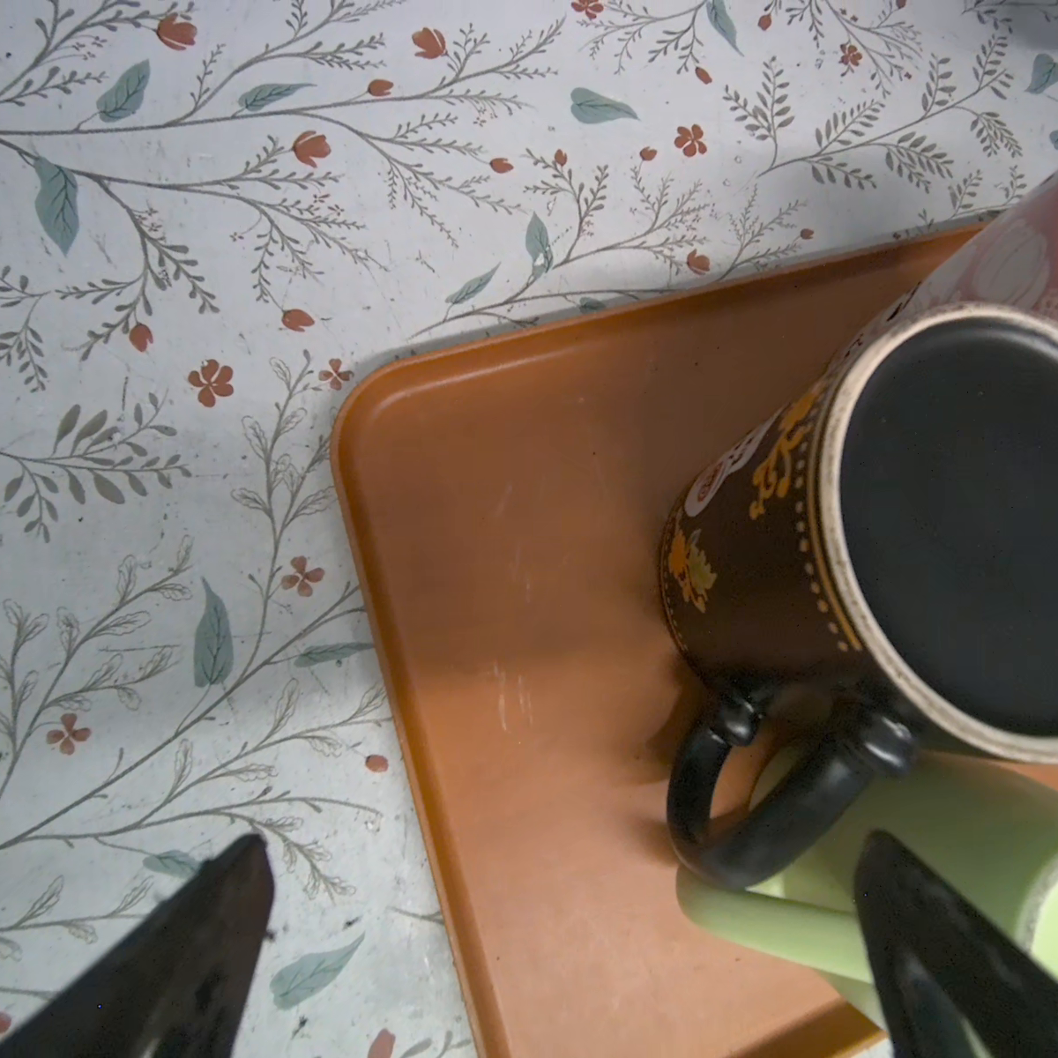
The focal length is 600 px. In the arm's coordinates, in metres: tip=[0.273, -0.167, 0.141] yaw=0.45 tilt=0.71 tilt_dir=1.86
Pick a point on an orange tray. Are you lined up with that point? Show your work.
Orange tray: pixel (517, 450)
Spot straight below the gripper: (510, 768)
Gap right in the image ≈ 0.001 m
Gap up in the image ≈ 0.113 m
Image right, in the arm's axes = (cos(yaw), sin(yaw)) = (cos(0.45), sin(0.45)) = (0.900, 0.435)
Image up, in the arm's axes = (-sin(yaw), cos(yaw)) = (-0.435, 0.900)
Move = gap right × image right + gap up × image up = 0.001 × (0.900, 0.435) + 0.113 × (-0.435, 0.900) = (-0.048, 0.102) m
Target = tip + move = (0.273, -0.167) + (-0.048, 0.102) = (0.225, -0.065) m
Length of the move = √((-0.048)² + 0.102²) = 0.113 m
Lined up (within 0.02 m)? 0.113 ≥ 0.02, so no
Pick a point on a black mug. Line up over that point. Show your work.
Black mug: pixel (941, 548)
Spot straight below the gripper: (510, 768)
Gap right in the image ≈ 0.091 m
Gap up in the image ≈ 0.054 m
Image right, in the arm's axes = (cos(yaw), sin(yaw)) = (cos(0.45), sin(0.45)) = (0.900, 0.435)
Image up, in the arm's axes = (-sin(yaw), cos(yaw)) = (-0.435, 0.900)
Move = gap right × image right + gap up × image up = 0.091 × (0.900, 0.435) + 0.054 × (-0.435, 0.900) = (0.058, 0.088) m
Target = tip + move = (0.273, -0.167) + (0.058, 0.088) = (0.331, -0.079) m
Length of the move = √(0.058² + 0.088²) = 0.105 m
Lined up to begin with (within 0.02 m)? 0.105 ≥ 0.02, so no
